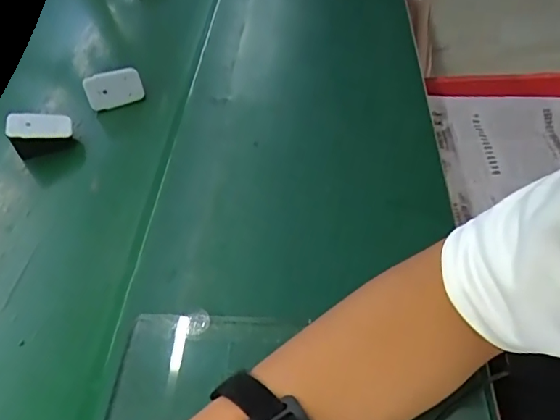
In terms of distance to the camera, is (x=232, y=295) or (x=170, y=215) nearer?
(x=232, y=295)

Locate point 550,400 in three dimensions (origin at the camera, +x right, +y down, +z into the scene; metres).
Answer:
(0.207, 0.146, 0.387)

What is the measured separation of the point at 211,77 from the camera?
0.677 m

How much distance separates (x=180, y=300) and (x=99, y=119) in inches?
12.51

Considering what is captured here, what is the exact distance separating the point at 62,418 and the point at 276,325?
176 mm

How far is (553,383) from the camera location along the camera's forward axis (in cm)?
38.4

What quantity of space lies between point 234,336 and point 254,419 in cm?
11.1

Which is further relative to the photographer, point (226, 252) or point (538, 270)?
point (226, 252)

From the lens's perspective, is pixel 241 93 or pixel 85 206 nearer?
pixel 85 206

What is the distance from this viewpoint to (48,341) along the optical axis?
43.3 centimetres

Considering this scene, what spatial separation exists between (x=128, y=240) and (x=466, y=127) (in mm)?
591

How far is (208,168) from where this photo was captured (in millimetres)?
546

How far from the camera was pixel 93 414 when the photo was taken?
0.377 m

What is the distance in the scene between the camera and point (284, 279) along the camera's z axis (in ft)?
1.644

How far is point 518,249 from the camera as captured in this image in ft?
0.927

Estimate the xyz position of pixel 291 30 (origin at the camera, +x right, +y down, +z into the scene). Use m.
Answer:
(0.020, -0.304, 0.853)

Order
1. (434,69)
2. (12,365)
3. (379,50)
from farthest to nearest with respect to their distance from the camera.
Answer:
(434,69) > (379,50) > (12,365)

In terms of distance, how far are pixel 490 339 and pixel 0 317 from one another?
0.405 meters

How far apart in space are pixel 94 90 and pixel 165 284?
1.026 feet

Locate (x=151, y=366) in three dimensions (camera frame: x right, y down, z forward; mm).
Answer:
(-97, 118, 382)

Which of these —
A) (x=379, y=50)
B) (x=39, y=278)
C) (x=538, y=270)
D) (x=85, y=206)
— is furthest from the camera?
(x=379, y=50)

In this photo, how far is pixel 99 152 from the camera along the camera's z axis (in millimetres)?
624

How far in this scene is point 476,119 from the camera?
843 mm
